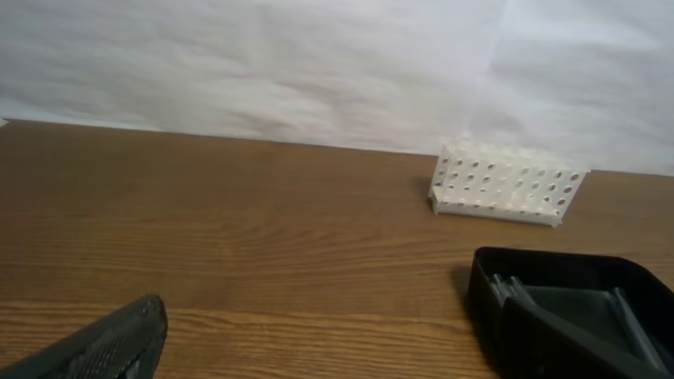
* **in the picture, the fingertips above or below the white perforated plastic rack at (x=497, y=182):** Below
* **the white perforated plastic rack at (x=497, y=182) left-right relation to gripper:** Right
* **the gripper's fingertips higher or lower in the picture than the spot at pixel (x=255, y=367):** Higher
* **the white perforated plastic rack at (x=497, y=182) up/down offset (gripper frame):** Down: 12.4 cm
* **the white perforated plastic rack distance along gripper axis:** 36.2 cm
